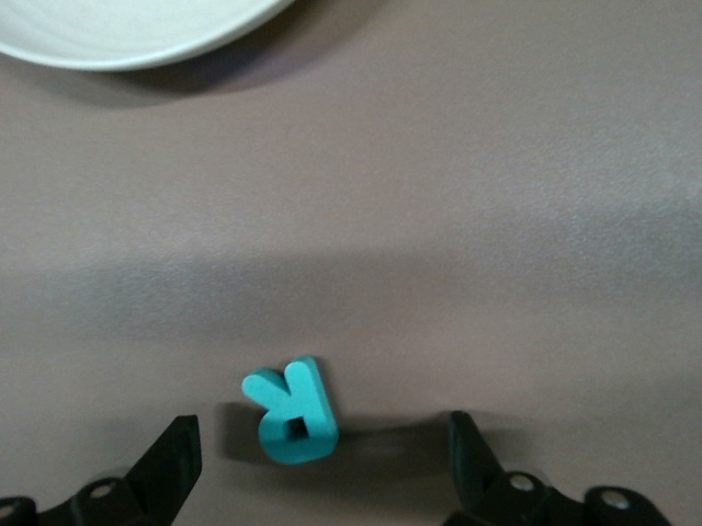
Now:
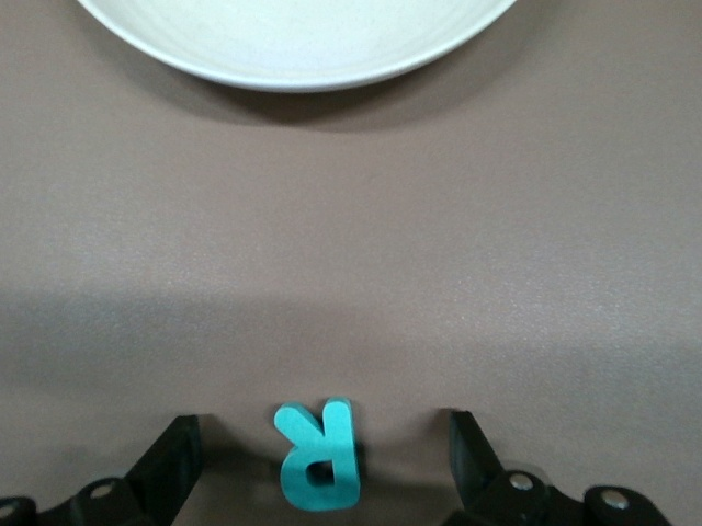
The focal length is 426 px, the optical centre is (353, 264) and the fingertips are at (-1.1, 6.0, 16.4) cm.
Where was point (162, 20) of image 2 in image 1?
[43, 12]
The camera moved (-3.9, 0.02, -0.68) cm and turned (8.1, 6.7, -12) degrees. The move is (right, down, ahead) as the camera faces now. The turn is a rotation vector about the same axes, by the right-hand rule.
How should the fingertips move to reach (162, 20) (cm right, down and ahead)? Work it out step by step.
In image 1: (43, 12)
Lens distortion: small
Corrected for the turn = (43, 12) rotated by (-8.1, -6.7, 12) degrees = (46, 8)
Parallax in x = 46 - 162 = -116 px
Pixels from centre = 46 - 353 = -307 px
Depth = (focal length * move right - pixels from centre * move ahead) / parallax = (426 * (-3.9) - (-307) * (-0.68)) / (-116) = (-1661.4 - 208.76) / (-116) = -1870.16 / (-116) = 16.1 cm
Right of the camera: about -7.3 cm
Down from the camera: about -9.4 cm
Offset = (right, down, depth) - fingertips = (-7.3, -9.4, 16.1) - (-1.1, 6.0, 16.4) = (-6.2, -15.4, -0.3) cm
Between the fingers? no
